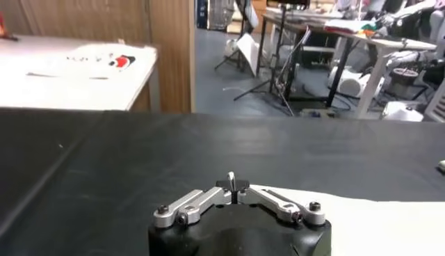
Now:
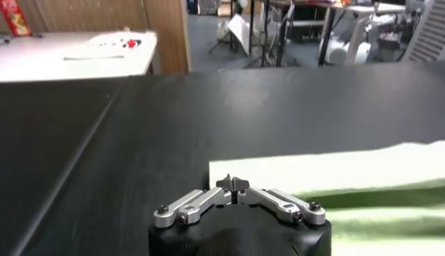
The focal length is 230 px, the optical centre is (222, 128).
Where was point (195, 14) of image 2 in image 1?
[204, 28]
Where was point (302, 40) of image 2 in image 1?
[311, 66]
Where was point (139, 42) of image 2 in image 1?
[132, 59]
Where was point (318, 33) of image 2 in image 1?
[328, 60]
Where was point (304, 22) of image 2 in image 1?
[314, 48]
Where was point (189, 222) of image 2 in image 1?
moved
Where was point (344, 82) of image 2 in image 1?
[412, 154]
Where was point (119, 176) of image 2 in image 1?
out of view
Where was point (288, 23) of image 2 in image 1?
[301, 48]
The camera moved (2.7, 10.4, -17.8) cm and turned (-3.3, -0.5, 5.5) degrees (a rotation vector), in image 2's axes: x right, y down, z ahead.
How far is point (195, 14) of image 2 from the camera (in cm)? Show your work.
Same point in image 1: (204, 28)
Lens distortion: small
Without the rotation = (204, 28) rotated by (3.3, 0.5, -5.5) degrees = (195, 14)
Parallax in x = 195 − 195 = 0 px, too small to triangulate
Depth by eye ≈ 590.7 cm
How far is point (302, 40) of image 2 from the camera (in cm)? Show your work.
Same point in image 1: (311, 66)
Lens distortion: small
Without the rotation = (311, 66) rotated by (3.3, 0.5, -5.5) degrees = (308, 43)
Parallax in x = 308 − 302 = 6 px, too small to triangulate
Depth by eye ≈ 377.4 cm
